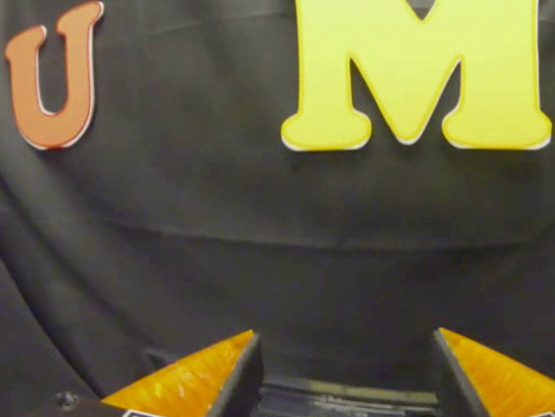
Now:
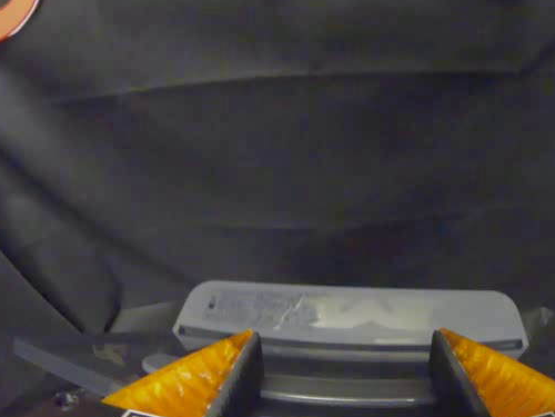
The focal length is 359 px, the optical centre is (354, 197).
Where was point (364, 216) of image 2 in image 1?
[380, 357]
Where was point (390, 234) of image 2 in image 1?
[402, 371]
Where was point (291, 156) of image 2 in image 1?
[316, 307]
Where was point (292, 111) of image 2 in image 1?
[319, 273]
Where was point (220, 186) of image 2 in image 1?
[251, 321]
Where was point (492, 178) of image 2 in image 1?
[501, 329]
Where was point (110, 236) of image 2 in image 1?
[146, 337]
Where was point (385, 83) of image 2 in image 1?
[404, 255]
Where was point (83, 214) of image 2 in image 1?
[123, 315]
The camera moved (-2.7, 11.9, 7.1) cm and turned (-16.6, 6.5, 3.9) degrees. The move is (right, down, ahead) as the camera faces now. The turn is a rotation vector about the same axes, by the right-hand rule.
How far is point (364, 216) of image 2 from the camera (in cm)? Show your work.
Match in image 1: (380, 357)
Lens distortion: too large to triangulate
Depth by eye ≈ 63.0 cm
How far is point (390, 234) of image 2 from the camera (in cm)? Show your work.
Match in image 1: (402, 371)
Lens distortion: too large to triangulate
Depth by eye ≈ 66.2 cm
